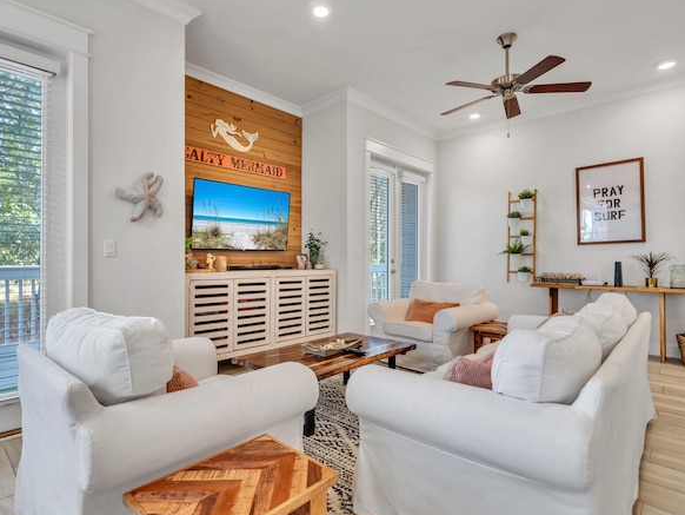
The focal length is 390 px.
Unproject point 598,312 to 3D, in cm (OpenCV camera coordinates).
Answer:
(115, 25, 171)

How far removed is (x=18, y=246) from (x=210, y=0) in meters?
2.19

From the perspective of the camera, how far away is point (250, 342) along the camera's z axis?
3.75 m

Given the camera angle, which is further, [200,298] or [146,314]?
[200,298]

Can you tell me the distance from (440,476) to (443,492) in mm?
52

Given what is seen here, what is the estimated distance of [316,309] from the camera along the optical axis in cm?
436

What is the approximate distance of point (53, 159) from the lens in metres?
2.58

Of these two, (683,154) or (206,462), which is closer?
(206,462)

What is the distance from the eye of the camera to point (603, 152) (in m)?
4.54

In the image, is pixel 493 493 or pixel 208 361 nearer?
pixel 493 493

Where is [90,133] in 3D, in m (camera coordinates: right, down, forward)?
(-1.68, -0.82, 2.60)

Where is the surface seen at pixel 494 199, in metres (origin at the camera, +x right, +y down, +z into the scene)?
(2.15, -0.81, 5.41)

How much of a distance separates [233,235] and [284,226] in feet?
2.29

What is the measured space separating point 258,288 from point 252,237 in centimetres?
81

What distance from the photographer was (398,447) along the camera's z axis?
4.64 feet

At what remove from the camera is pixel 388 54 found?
3.71 meters

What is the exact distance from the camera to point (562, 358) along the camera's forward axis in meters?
1.17

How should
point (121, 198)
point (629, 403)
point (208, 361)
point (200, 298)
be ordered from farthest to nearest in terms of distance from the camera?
point (200, 298) → point (121, 198) → point (208, 361) → point (629, 403)

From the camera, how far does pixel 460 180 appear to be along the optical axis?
576 centimetres

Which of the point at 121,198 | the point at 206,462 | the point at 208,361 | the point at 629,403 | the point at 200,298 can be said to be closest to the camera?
the point at 206,462

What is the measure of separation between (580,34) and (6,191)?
4.51 meters

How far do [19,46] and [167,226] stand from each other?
1378 mm

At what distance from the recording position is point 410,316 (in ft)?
13.3
